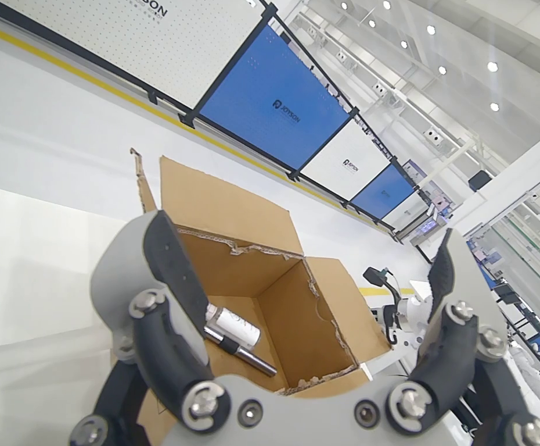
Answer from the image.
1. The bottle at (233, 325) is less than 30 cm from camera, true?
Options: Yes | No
No
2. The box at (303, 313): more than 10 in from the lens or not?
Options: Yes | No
Yes
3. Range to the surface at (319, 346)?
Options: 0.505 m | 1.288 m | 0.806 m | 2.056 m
0.505 m
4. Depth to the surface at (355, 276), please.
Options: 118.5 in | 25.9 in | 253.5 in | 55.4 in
118.5 in
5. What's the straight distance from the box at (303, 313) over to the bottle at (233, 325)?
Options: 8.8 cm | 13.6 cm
13.6 cm
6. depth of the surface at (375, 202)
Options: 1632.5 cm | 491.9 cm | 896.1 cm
491.9 cm
